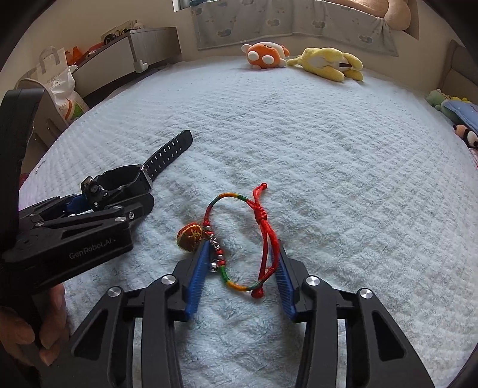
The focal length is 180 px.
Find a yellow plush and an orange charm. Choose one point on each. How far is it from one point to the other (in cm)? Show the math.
Yellow plush: at (329, 64), depth ≈ 37.1 cm
Orange charm: at (190, 237), depth ≈ 11.5 cm
Gap across the image ≈ 51.6 cm
Depth gap = 37.1 - 11.5 = 25.6 cm
Straight-line distance = √(gap across the image² + depth gap²) = √(51.6² + 25.6²) = 57.6 cm
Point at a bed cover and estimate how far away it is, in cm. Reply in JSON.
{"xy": [329, 149], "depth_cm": 17.9}
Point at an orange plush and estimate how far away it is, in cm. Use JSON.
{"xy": [266, 57], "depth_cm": 42.6}
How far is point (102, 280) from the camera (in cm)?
10.6
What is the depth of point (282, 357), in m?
0.07
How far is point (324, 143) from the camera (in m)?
0.19
